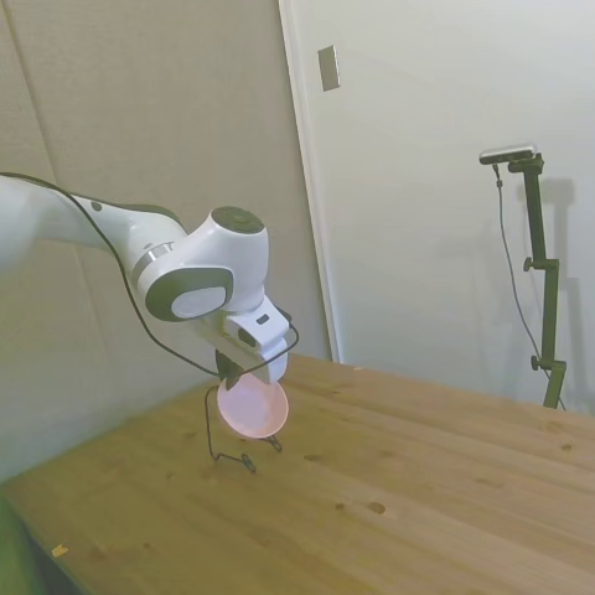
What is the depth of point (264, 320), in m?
0.706
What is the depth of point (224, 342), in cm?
76.4
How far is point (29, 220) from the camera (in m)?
0.457
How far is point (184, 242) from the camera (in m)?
0.605
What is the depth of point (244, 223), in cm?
62.1
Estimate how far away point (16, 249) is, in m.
0.449
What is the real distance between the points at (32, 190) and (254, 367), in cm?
37.6
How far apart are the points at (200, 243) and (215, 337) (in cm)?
21.7
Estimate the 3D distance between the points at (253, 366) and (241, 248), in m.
0.212
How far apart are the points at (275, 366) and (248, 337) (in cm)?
6.4
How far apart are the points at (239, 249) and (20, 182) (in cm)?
23.6
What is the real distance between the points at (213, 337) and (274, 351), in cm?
12.4
